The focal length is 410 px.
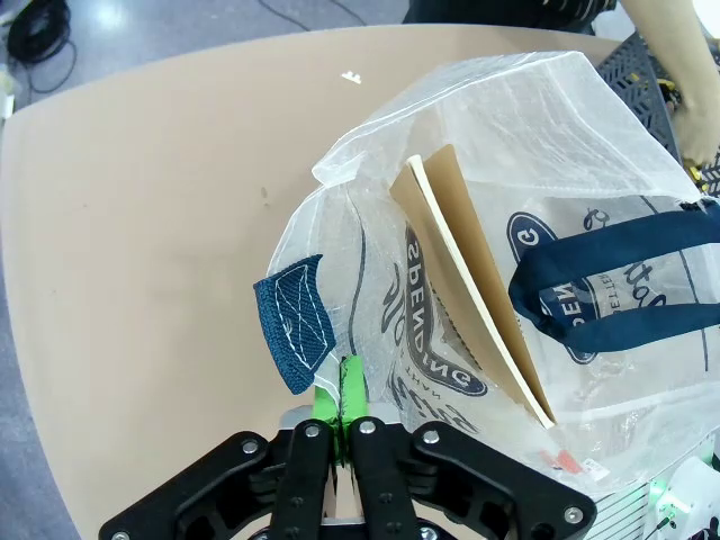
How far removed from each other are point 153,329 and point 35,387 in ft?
0.570

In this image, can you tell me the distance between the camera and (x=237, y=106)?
1.204 ft

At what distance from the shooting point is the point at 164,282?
0.356 m

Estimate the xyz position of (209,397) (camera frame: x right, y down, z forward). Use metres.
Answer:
(-0.142, 0.116, 0.359)

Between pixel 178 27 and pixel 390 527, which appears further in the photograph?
pixel 178 27

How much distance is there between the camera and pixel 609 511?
0.407m

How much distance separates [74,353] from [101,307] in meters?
0.061

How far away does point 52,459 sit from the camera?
1.093ft

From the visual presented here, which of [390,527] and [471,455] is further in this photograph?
[471,455]

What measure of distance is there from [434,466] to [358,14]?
155.3 cm

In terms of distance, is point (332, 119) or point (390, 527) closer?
point (390, 527)

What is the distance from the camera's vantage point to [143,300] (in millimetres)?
353

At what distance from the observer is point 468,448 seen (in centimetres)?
9.7

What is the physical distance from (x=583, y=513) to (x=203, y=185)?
0.379 metres

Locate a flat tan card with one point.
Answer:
(471, 282)

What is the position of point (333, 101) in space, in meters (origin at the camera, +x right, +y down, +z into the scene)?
(-0.026, -0.172, 0.379)

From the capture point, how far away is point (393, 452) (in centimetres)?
9.7

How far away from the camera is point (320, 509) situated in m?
0.077
